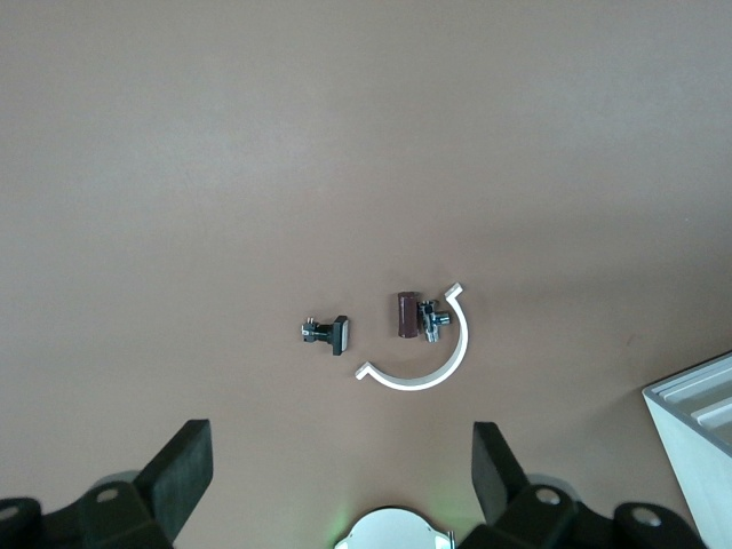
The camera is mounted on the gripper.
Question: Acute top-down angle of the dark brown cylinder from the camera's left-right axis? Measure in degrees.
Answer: 89

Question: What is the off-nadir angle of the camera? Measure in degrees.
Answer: 12

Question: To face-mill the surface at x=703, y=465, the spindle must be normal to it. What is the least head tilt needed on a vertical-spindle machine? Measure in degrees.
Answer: 89

